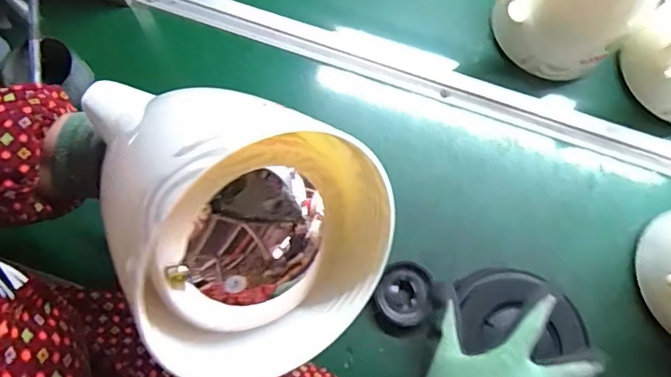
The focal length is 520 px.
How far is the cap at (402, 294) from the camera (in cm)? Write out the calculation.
Endpoints: (402, 262), (402, 335)
Actual size ≈ 7.8 cm
Size in pixels = 335 − 262 = 73 px
Depth = focal length × actual size / size in pixels = 520 × 7.8 / 73 = 55.6 cm
